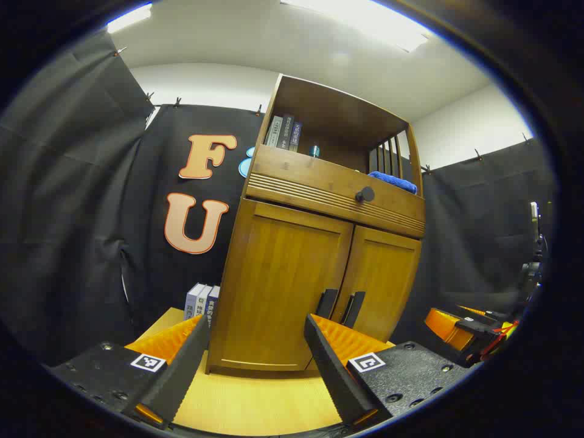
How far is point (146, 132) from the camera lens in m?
0.772

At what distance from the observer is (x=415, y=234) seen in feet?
1.697

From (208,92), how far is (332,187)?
109.8cm

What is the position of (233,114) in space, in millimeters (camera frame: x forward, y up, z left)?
(929, 688, 304)

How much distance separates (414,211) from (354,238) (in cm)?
25.4

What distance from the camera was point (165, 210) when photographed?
82.2 cm

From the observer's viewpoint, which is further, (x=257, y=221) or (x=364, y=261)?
(x=364, y=261)

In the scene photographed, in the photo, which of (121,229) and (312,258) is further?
(121,229)

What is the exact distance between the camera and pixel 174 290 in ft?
2.700

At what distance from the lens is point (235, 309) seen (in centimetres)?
38.1

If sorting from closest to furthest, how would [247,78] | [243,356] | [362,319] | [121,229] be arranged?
[243,356]
[362,319]
[121,229]
[247,78]

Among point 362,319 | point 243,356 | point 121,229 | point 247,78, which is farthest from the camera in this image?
point 247,78

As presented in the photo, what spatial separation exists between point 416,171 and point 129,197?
1.268 m

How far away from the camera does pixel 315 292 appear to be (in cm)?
43.5

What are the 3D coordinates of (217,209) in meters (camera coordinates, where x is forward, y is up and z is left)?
(0.872, 0.052, 0.351)

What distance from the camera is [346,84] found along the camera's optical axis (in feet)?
2.253

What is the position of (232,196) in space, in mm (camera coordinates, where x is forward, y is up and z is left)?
(892, 122, 284)

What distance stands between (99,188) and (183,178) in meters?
0.440

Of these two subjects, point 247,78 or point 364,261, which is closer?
point 364,261

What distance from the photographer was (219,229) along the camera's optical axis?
875 mm

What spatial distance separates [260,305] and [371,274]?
303 mm

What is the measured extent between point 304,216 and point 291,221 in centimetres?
3.2

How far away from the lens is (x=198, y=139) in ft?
2.869
